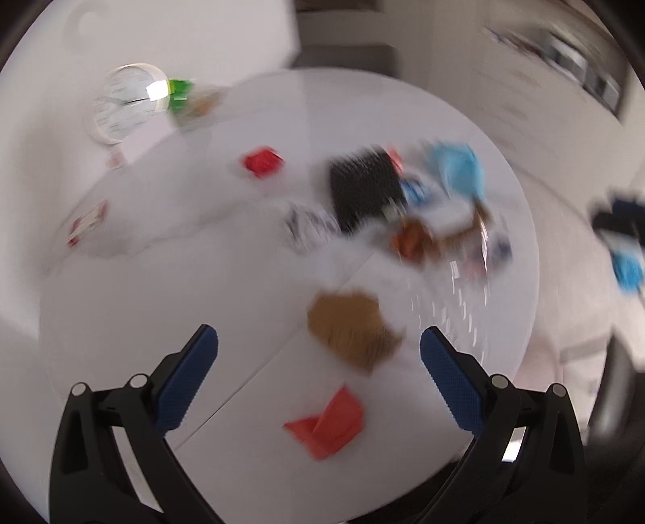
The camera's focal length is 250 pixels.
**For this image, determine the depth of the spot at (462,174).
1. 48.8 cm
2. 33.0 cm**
2

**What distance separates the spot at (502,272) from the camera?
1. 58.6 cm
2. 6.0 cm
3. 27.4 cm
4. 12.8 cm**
3

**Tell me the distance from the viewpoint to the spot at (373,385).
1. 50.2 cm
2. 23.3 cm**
2

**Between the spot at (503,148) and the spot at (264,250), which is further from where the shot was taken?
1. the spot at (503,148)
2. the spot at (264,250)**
1

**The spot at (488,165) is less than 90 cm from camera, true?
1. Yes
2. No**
1

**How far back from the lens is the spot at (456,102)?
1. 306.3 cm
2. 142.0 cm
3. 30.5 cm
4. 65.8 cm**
2

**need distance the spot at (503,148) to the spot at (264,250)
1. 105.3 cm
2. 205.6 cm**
2

